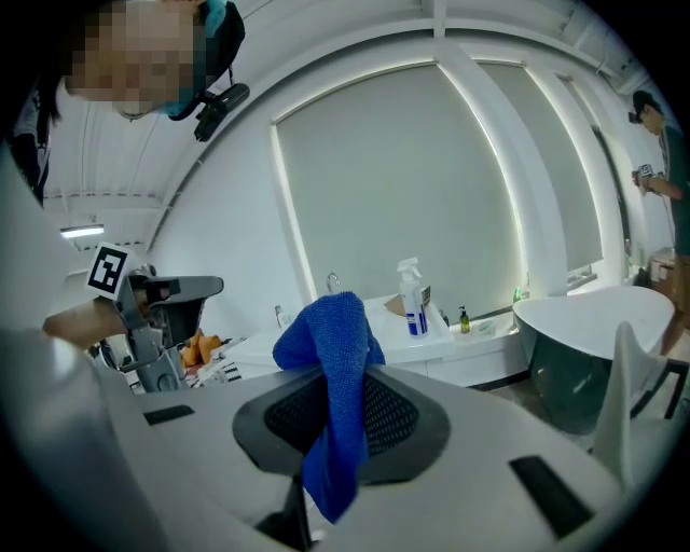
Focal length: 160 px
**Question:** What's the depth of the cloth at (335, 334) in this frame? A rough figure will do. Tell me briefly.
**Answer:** The camera is 0.09 m from the cloth at (335, 334).

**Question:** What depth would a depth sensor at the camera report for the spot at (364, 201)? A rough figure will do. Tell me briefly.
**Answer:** Estimated at 1.02 m.

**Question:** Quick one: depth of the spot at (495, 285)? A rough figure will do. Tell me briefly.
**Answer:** Close to 0.86 m.

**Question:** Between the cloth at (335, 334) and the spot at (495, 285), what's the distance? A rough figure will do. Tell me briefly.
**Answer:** approx 1.28 m

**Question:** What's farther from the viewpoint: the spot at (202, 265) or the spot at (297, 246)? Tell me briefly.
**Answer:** the spot at (202, 265)

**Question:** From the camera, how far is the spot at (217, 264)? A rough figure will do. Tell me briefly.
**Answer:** Somewhere near 1.38 m.

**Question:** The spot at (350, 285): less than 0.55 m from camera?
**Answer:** no

